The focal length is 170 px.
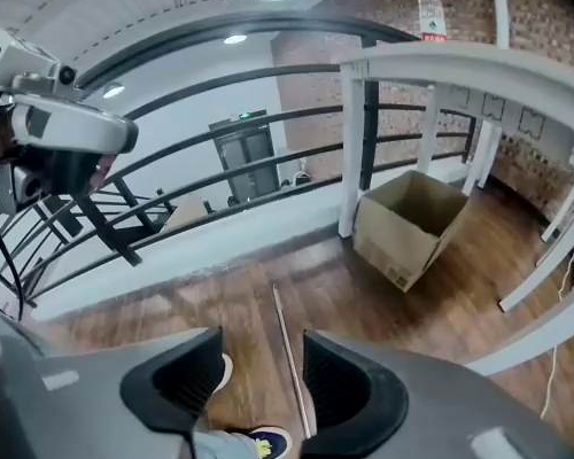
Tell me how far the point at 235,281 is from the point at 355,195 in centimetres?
63.5

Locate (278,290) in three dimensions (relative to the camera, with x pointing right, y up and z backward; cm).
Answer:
(-3.2, -25.0, -67.6)

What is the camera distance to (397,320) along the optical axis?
533mm

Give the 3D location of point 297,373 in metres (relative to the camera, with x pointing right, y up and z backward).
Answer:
(0.047, -0.445, -0.437)

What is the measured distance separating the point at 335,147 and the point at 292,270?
0.60m

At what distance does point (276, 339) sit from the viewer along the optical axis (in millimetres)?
526

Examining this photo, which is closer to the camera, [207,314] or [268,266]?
[207,314]

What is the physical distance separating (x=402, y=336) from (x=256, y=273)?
2.053 feet

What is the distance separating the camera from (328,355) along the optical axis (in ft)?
0.20

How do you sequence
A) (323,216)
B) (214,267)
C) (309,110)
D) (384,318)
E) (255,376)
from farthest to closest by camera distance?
(323,216) → (214,267) → (309,110) → (384,318) → (255,376)

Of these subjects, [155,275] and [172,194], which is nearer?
[172,194]

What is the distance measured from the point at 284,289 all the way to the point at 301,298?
3.20 inches

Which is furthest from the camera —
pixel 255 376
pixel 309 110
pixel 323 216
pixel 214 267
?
pixel 323 216

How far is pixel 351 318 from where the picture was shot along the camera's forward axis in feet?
1.85

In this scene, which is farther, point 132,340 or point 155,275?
point 155,275

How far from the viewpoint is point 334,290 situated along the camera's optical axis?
658 millimetres

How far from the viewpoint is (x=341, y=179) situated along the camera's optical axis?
90.3cm

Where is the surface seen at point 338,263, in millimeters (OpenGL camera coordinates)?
(230, -148, -759)

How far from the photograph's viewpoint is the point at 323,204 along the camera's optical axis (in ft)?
3.06

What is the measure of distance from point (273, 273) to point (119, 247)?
0.77m

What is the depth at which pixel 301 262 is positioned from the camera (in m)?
0.78

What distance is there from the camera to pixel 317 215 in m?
0.91

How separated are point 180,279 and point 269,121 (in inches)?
32.51
